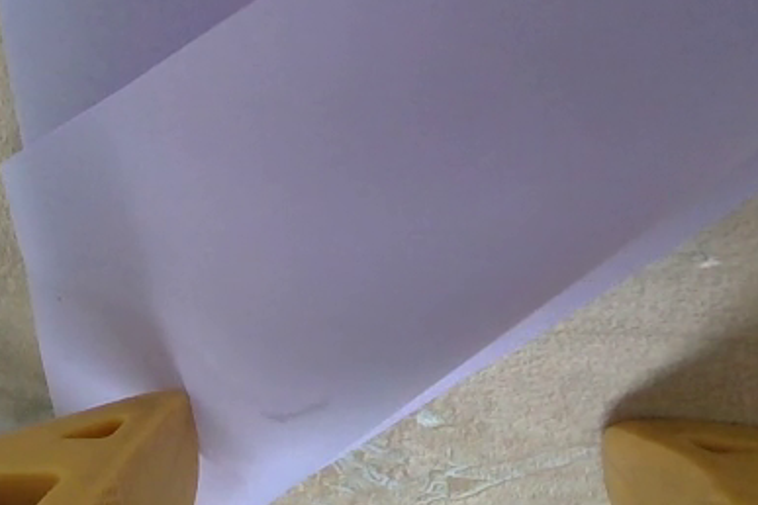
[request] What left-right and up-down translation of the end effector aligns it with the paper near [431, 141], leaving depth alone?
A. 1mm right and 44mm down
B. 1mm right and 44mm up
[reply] B
